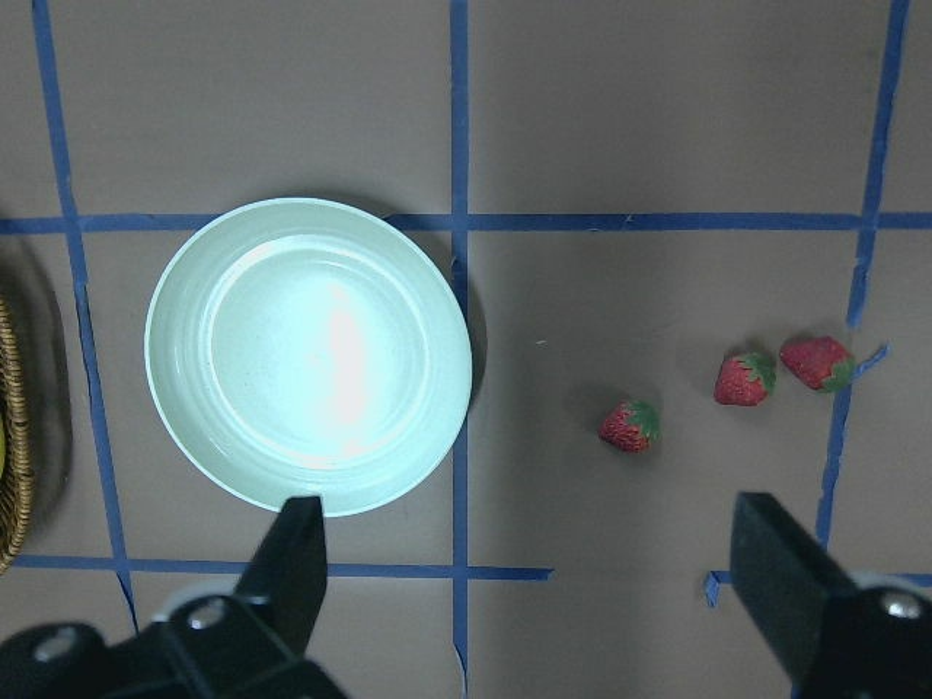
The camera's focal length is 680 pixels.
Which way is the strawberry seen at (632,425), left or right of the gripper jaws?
right
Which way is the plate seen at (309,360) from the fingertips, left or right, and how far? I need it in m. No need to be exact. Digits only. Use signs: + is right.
-0.12
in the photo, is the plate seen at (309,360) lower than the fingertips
no
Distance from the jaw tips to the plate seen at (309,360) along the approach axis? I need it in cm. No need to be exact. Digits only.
26
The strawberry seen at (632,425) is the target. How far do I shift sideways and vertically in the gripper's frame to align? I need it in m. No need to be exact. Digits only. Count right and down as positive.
[0.08, 0.06]
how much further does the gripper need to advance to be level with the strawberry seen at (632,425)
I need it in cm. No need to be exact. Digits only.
24
